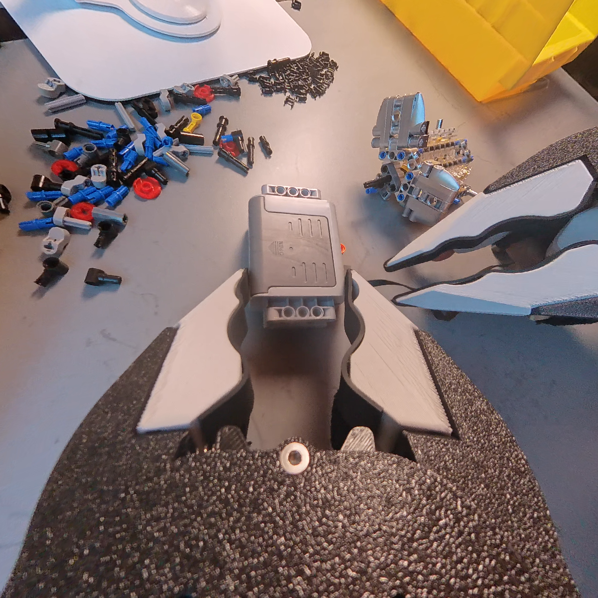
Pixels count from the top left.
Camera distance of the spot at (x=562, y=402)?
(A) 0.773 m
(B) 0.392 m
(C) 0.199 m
C
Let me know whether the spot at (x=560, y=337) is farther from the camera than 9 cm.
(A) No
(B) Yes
B
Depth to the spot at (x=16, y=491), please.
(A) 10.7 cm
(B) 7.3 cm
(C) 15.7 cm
A
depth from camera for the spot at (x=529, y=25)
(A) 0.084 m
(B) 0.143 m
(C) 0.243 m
C
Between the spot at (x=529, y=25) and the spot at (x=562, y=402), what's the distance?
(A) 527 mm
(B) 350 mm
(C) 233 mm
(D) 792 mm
B
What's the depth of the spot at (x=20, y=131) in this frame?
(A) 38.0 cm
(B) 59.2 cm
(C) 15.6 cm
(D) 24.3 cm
C
